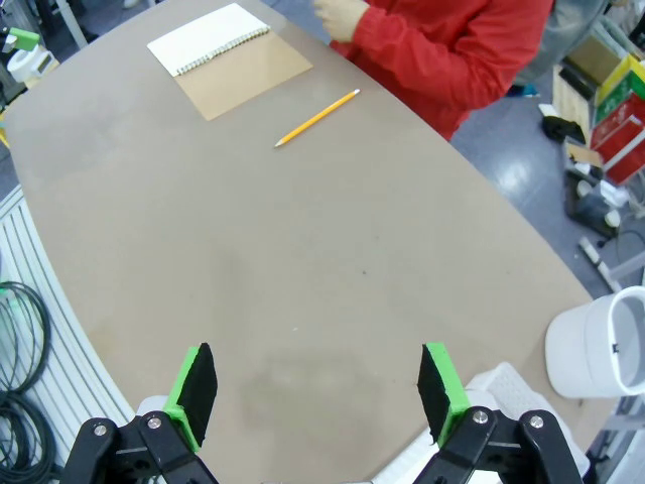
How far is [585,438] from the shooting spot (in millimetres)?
396

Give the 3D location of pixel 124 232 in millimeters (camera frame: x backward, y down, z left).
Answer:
(-464, -25, 281)

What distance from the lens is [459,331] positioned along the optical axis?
17.62 inches

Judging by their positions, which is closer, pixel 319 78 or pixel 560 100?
pixel 319 78

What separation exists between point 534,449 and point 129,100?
0.693m

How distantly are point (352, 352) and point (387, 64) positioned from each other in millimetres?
430

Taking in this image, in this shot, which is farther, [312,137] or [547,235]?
[547,235]

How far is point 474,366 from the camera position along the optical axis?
432 millimetres

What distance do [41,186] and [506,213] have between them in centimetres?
76.1

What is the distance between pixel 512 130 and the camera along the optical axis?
5.666 feet

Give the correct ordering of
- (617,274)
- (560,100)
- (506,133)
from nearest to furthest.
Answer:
1. (617,274)
2. (506,133)
3. (560,100)

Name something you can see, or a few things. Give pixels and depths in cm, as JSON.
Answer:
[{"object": "pencil", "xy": [314, 119], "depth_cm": 53.8}]

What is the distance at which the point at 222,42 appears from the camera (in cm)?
59.5

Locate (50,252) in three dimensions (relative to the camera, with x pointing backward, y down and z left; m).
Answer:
(-0.446, 0.004, 0.413)

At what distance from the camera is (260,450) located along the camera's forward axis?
38.5 centimetres

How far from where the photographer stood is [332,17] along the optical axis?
0.499 meters

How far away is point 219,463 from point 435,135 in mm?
565

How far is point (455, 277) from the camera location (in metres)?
0.472
